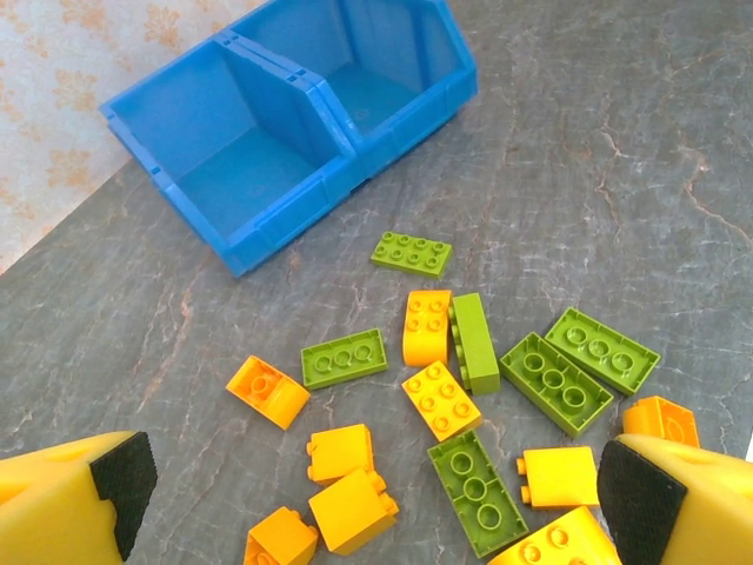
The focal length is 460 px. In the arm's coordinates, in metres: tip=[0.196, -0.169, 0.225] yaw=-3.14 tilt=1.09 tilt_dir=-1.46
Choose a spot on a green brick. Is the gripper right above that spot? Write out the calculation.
Green brick: pixel (492, 523)
Where the gripper would land: (463, 560)
Gap right in the image ≈ 0.019 m
Gap up in the image ≈ 0.017 m
Image right, in the arm's axes = (cos(yaw), sin(yaw)) = (cos(-3.14), sin(-3.14)) = (-1.000, -0.002)
Image up, in the arm's axes = (-sin(yaw), cos(yaw)) = (0.002, -1.000)
Move = gap right × image right + gap up × image up = 0.019 × (-1.000, -0.002) + 0.017 × (0.002, -1.000) = (-0.019, -0.017) m
New position = tip + move = (0.196, -0.169) + (-0.019, -0.017) = (0.177, -0.186) m
Distance to move = √((-0.019)² + (-0.017)²) = 0.025 m
Lined up (within 0.02 m)? 0.025 ≥ 0.02, so no
